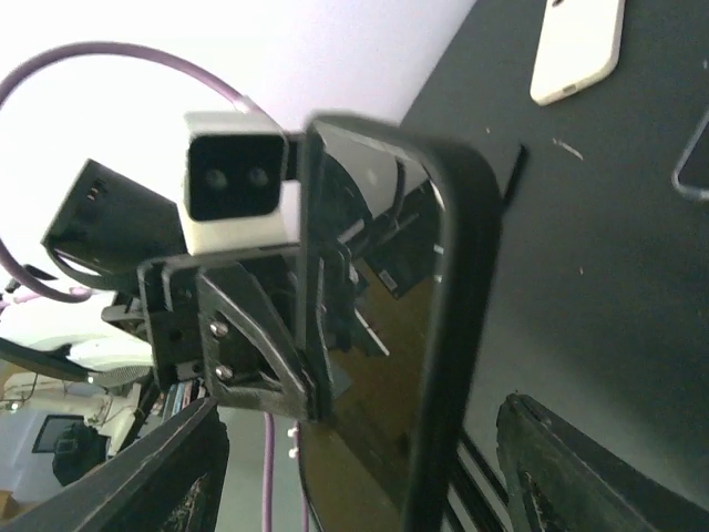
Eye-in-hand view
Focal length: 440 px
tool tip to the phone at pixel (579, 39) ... 42.0 centimetres
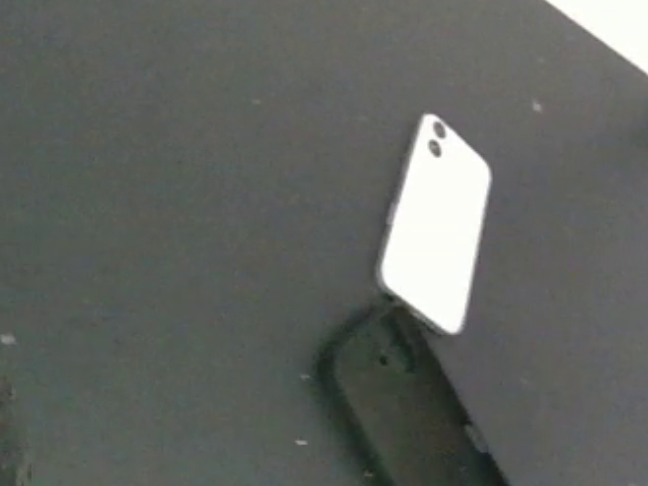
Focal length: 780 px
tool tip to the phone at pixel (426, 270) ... 38.3 centimetres
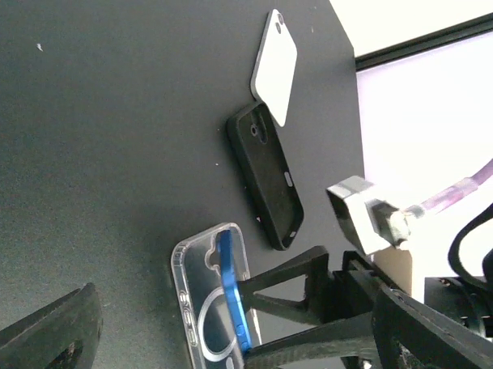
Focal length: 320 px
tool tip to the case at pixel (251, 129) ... 24.2 centimetres
